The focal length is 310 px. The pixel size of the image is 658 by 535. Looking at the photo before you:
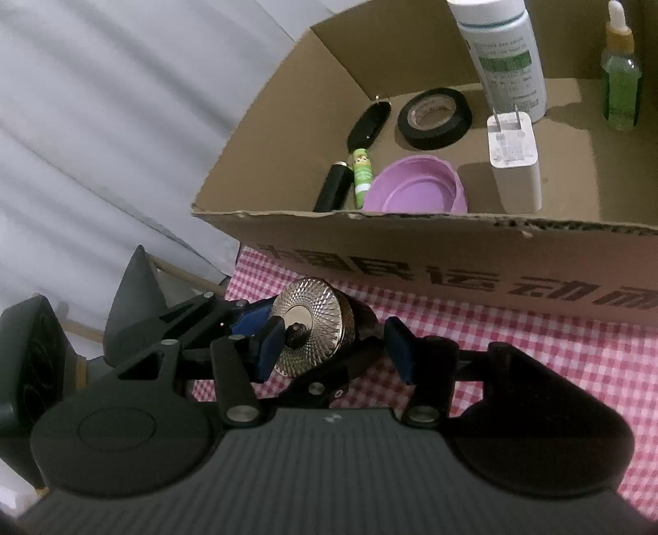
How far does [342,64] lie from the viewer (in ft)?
0.90

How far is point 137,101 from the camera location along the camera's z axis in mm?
790

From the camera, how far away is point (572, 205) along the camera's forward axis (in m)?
0.15

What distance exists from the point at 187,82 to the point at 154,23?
0.995 ft

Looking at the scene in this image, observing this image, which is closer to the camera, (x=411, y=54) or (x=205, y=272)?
(x=411, y=54)

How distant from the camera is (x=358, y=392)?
0.600ft

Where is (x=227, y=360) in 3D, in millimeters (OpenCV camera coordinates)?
(-32, 31, 81)

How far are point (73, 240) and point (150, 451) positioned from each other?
1055 millimetres

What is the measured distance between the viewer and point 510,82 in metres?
0.16

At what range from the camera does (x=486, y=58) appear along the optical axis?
0.15 m

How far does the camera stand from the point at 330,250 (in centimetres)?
15.1

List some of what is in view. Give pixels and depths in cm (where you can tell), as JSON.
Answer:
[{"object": "white charger", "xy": [514, 165], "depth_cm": 14.3}, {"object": "black tube", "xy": [333, 187], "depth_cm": 26.1}, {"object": "purple lid", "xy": [417, 189], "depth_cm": 22.3}, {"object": "small green tube", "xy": [362, 175], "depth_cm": 25.3}, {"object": "tall white bottle", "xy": [499, 58], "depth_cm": 14.7}, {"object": "green dropper bottle", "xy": [621, 87]}]

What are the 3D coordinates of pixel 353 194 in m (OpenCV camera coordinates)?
(0.013, -0.053, 0.267)

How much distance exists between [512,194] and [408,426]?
0.16 m

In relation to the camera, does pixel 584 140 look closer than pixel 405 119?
Yes

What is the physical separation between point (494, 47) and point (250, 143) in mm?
184

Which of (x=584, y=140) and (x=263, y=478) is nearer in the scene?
(x=263, y=478)

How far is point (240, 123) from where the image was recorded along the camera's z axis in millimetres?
203
